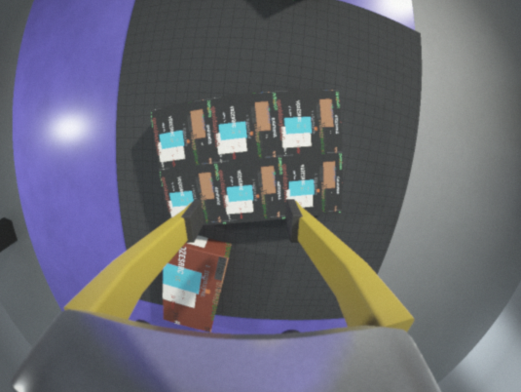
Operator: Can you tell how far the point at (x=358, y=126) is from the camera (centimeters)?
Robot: 22.8 cm
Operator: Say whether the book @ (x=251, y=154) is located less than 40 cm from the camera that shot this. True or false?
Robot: True
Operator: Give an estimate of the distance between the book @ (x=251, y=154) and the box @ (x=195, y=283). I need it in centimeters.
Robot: 17.3 cm
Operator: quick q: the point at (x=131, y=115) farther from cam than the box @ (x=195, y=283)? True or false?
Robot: False
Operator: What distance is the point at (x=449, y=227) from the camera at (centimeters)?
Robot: 101.3 cm
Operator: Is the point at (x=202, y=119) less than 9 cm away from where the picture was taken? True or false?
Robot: False
